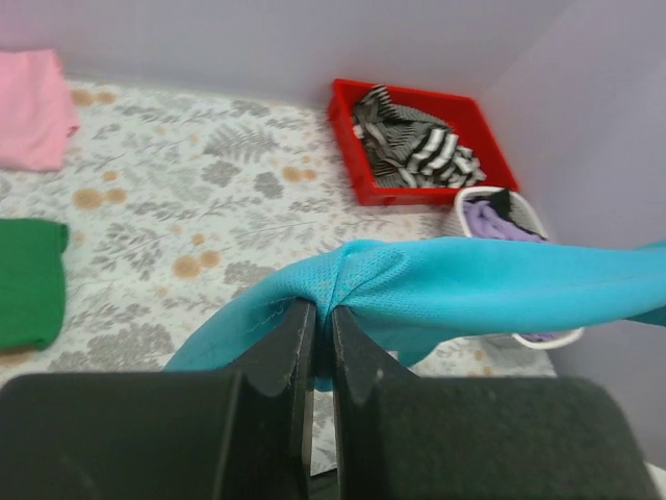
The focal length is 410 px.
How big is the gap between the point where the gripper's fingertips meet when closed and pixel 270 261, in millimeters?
561

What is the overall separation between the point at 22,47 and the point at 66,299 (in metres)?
0.442

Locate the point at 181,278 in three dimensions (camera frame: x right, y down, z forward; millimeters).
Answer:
(-220, 38, 626)

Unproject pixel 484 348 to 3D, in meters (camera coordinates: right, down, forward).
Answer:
(0.320, 0.190, 0.815)

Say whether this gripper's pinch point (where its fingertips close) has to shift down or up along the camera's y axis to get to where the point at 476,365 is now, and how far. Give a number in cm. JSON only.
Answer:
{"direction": "down", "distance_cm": 19.8}

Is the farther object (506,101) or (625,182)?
(506,101)

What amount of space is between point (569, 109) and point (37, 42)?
40.21 inches

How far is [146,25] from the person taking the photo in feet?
2.235

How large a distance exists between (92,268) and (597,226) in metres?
0.933

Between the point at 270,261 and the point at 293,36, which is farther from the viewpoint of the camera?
the point at 293,36

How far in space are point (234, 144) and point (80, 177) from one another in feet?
0.894

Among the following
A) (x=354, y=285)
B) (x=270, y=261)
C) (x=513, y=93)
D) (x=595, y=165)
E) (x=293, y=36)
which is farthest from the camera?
(x=513, y=93)

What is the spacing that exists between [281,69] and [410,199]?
379mm

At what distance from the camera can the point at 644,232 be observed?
759 mm

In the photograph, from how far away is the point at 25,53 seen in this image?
0.649m

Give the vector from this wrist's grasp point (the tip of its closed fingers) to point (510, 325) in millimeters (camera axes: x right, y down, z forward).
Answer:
(73, 10, 7)

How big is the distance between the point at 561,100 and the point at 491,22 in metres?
0.227

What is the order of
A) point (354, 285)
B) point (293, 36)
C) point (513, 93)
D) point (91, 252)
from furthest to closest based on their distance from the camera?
point (513, 93), point (293, 36), point (91, 252), point (354, 285)

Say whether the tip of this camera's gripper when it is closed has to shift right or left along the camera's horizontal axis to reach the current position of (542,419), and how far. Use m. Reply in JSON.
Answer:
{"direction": "right", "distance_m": 0.018}

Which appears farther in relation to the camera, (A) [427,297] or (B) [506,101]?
(B) [506,101]

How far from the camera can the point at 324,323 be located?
12.9 cm

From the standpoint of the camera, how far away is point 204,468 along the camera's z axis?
0.035 metres

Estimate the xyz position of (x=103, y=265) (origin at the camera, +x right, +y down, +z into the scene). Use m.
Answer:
(-0.321, 0.016, 0.588)

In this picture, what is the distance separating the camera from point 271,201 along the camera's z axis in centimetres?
75.9

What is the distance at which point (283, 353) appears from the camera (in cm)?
8.9

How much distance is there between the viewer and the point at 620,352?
2.617 feet

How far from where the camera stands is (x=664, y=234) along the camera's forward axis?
0.732m
